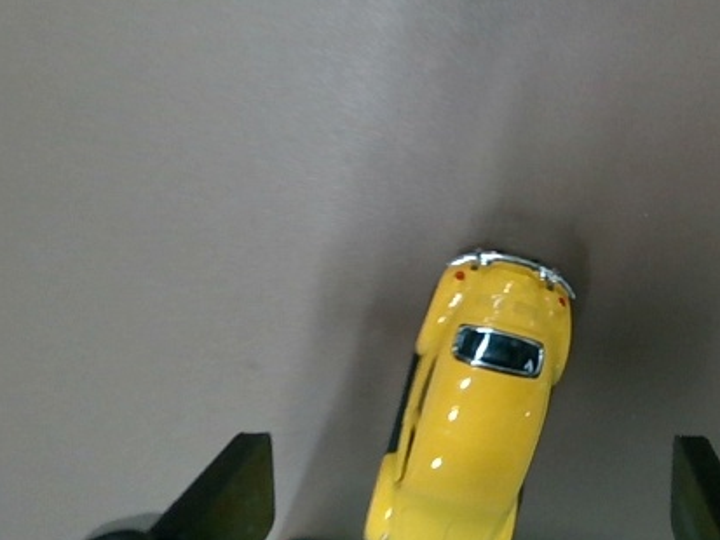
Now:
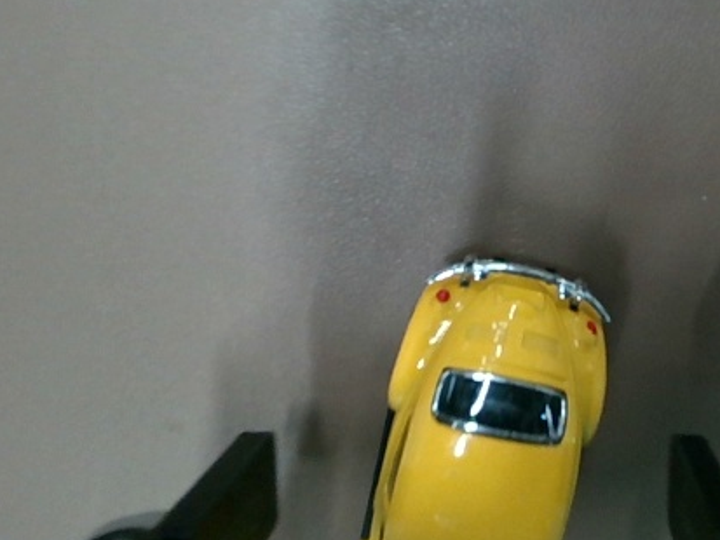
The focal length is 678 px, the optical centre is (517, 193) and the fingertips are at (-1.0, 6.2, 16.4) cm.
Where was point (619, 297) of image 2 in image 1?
[582, 283]
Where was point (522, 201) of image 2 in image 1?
[517, 210]
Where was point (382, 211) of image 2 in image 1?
[419, 200]
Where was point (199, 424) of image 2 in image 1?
[272, 363]
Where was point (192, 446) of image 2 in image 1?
[265, 380]
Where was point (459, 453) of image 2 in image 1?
[465, 386]
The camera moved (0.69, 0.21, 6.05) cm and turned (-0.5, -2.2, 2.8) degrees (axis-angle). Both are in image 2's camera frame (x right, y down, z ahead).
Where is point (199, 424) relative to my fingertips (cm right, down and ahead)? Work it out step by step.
Same point in image 1: (272, 363)
Lens distortion: small
Without the rotation = (272, 363) rotated by (0.5, 2.2, -2.8) degrees = (310, 366)
Shift in x = 310 - 199 = 111 px
Pixels from centre = 310 - 517 = -207 px
Depth = (focal length × move right - pixels from centre × move ahead) / shift = (678 × 0.69 - (-207) × 6.05) / 111 = (467.82 - (-1252.35)) / 111 = 1720.17 / 111 = 15.5 cm
Right of the camera = (x - centre x) × depth / focal length = (199 - 517) × 15.5 / 678 = -7.3 cm
Down from the camera = (y - centre y) × depth / focal length = (424 - 193) × 15.5 / 678 = 5.3 cm
Offset = (right, down, depth) - fingertips = (-7.3, 5.3, 15.5) - (-1.0, 6.2, 16.4) = (-6.3, -0.9, -0.9) cm
Between the fingers? no
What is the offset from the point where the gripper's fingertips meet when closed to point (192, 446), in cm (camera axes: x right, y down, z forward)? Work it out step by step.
Same point in image 1: (265, 380)
Lens distortion: small
Without the rotation = (265, 380) rotated by (0.5, 2.2, -2.8) degrees = (304, 383)
Shift in x = 304 - 192 = 112 px
Pixels from centre = 304 - 517 = -213 px
Depth = (focal length × move right - pixels from centre × move ahead) / shift = (678 × 0.69 - (-213) × 6.05) / 112 = (467.82 - (-1288.65)) / 112 = 1756.47 / 112 = 15.7 cm
Right of the camera = (x - centre x) × depth / focal length = (192 - 517) × 15.7 / 678 = -7.5 cm
Down from the camera = (y - centre y) × depth / focal length = (446 - 193) × 15.7 / 678 = 5.9 cm
Offset = (right, down, depth) - fingertips = (-7.5, 5.9, 15.7) - (-1.0, 6.2, 16.4) = (-6.5, -0.3, -0.7) cm
Between the fingers? no
